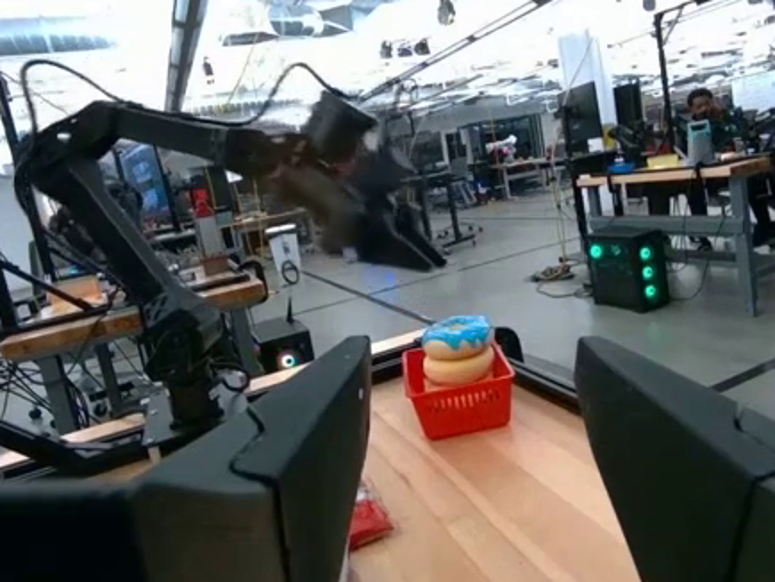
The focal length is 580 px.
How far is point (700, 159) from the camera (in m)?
3.078
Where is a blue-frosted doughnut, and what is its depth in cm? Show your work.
Position in the image: (454, 340)
Endpoints: (422, 338), (490, 338)
Apparent size = 490 - 422 = 68 px
Real size: about 7.6 cm
Depth = focal length * real size / apparent size = 580 * 7.6 / 68 = 64.8 cm
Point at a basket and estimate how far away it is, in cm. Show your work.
Position in the image: (466, 409)
Endpoints: (407, 394), (511, 389)
Apparent size = sqrt((511 - 407)^2 + (394 - 389)^2) = 104 px
Real size: about 10.5 cm
Depth = focal length * real size / apparent size = 580 * 10.5 / 104 = 58.6 cm
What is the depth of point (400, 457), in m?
0.572
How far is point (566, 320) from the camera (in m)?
3.418
